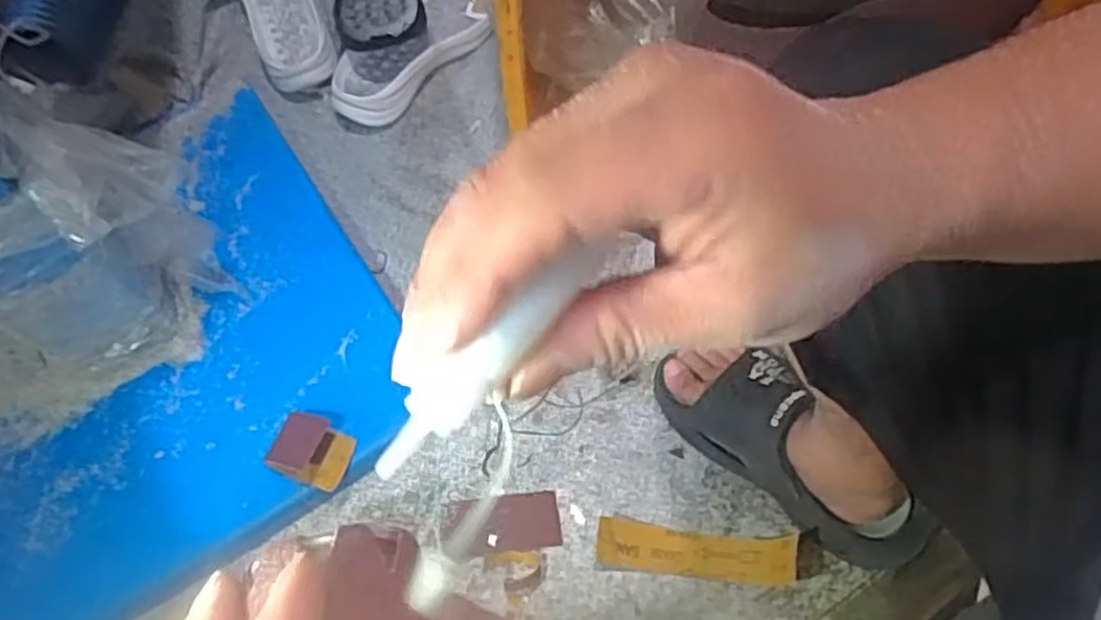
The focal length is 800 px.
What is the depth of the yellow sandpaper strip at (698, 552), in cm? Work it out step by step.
Endpoints: (595, 543), (798, 562)
True size ~ 20.1 cm
Size in the image = sqrt((798 - 595)**2 + (562 - 543)**2) = 204 px
Depth = focal length * true size / size in the image = 800 * 20.1 / 204 = 78.8 cm
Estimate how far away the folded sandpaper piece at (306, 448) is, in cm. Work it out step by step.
Endpoints: (277, 434), (349, 471)
True size ~ 8.1 cm
Size in the image = sqrt((349 - 277)**2 + (471 - 434)**2) = 81 px
Depth = focal length * true size / size in the image = 800 * 8.1 / 81 = 80.0 cm
